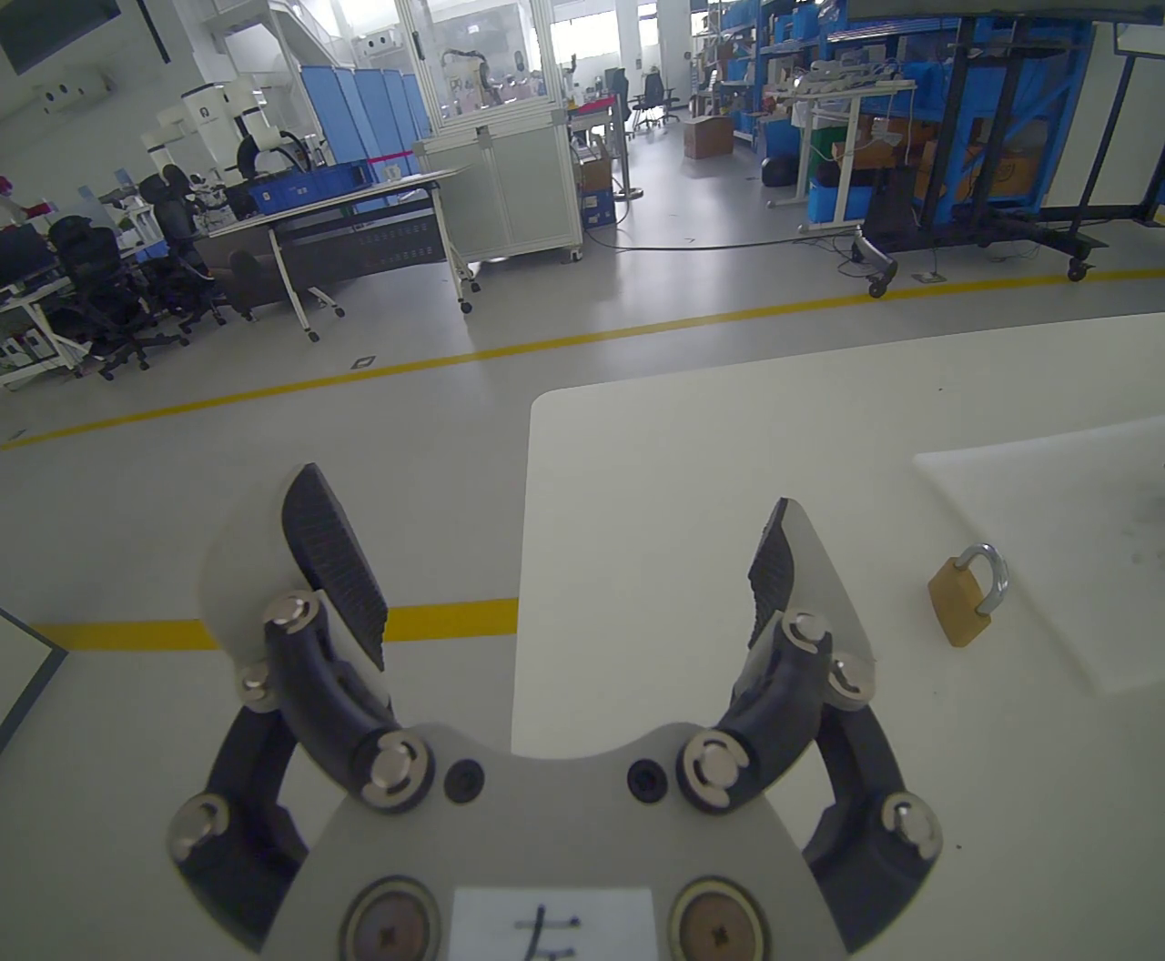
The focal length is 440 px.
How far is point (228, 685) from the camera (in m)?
1.106
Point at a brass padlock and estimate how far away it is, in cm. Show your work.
Pixel: (957, 595)
Opposite edges: (942, 566), (989, 613)
Size in the image = sqrt((989 - 942)^2 + (613 - 566)^2) = 66 px
Physical size ≈ 3.7 cm
Depth = focal length * physical size / size in the image = 440 * 3.7 / 66 = 24.7 cm
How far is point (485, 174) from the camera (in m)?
2.534
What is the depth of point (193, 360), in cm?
282.2
